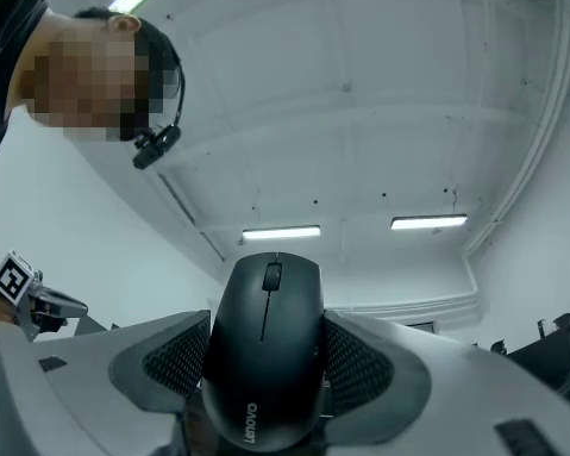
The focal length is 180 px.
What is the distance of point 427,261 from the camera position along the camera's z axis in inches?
122.64

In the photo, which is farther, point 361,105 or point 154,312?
point 154,312

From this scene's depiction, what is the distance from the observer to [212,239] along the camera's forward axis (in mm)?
3891

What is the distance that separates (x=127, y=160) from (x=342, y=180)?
314.2 centimetres

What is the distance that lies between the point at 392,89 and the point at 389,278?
304.3 cm

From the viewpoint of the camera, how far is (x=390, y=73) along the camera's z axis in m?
1.406

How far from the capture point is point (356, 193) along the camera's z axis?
2.671 m

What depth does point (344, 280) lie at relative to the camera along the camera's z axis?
3401mm

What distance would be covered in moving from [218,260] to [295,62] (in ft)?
13.065

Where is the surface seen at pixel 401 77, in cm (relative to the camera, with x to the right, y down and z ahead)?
(129.2, -156.6, 141.8)

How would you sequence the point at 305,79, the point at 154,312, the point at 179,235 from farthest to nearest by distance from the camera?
the point at 179,235 → the point at 154,312 → the point at 305,79

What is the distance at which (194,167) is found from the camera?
8.082 feet

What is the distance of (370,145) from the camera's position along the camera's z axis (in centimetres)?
209.1

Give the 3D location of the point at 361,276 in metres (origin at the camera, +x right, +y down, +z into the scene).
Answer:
(1.480, 0.942, 3.352)

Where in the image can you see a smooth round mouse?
(265, 322)

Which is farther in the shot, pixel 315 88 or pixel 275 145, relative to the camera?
pixel 275 145

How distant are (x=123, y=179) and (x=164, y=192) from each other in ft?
2.654

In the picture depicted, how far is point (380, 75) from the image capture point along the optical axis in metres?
1.448
